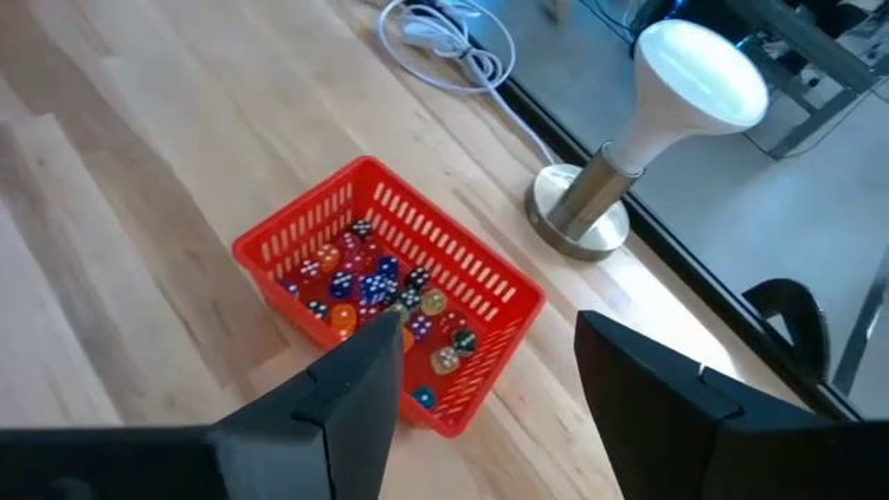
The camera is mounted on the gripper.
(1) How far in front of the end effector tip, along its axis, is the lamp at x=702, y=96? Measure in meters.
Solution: 0.197m
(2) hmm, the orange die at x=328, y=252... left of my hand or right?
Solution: left
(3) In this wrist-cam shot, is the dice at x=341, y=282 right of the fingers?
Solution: no
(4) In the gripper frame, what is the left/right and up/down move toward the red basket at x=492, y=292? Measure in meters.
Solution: right 0.015m, then down 0.078m
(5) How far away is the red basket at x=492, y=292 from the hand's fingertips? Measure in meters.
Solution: 0.194m
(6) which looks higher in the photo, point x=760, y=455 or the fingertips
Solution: the fingertips
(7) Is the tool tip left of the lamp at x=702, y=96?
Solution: yes
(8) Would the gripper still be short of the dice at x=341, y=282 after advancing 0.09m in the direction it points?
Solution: yes
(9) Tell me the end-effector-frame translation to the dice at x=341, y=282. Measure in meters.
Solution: left 0.083m, then down 0.065m, then forward 0.166m
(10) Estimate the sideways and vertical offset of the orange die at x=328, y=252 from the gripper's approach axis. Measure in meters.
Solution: left 0.094m, then down 0.050m
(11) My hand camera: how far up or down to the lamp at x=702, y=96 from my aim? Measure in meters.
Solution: up 0.047m
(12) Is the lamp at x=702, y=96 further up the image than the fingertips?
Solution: yes
